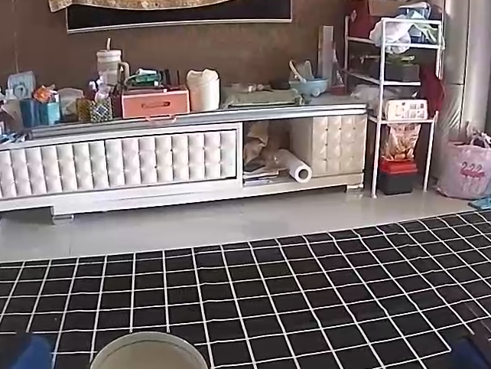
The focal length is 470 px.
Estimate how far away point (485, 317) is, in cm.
60.2
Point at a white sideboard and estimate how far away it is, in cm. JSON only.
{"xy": [72, 168], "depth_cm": 179.3}
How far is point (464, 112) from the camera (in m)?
2.088
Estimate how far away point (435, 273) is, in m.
0.721
